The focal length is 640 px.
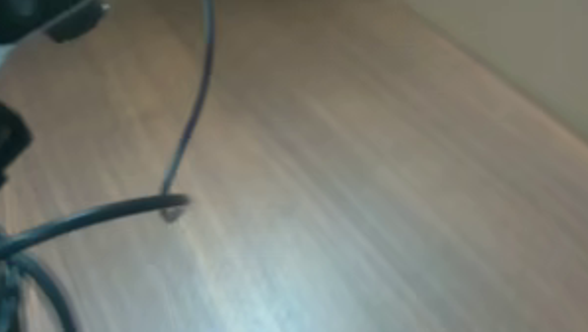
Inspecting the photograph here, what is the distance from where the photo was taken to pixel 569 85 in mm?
605

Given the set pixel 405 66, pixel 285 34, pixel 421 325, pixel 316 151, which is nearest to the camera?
pixel 421 325

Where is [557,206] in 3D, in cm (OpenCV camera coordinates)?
(22.0, 3.4, 53.6)

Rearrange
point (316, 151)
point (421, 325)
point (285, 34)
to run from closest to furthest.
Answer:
point (421, 325), point (316, 151), point (285, 34)

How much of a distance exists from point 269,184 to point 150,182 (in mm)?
109

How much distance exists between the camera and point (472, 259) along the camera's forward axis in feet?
1.63

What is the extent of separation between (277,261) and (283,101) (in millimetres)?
215

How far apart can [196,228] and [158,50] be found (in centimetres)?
29.6

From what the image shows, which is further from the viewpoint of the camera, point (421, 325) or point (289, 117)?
point (289, 117)

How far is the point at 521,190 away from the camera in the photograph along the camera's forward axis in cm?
55.2

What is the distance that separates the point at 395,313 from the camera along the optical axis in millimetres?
465

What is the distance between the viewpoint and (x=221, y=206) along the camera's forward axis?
1.815ft

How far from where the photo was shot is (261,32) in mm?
773

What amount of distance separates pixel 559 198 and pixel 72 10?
45.3 cm

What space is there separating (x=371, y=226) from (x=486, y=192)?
0.11 m

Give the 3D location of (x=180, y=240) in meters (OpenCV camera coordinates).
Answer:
(-0.094, 0.061, 0.527)

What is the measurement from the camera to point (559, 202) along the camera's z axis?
0.54 metres

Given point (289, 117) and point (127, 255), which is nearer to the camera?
point (127, 255)

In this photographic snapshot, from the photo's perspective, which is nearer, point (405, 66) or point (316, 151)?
point (316, 151)

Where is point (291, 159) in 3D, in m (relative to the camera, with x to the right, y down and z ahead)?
(-0.003, -0.006, 0.597)

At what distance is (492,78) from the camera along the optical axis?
678 millimetres

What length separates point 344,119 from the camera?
2.092ft

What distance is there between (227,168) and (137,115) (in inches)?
5.24
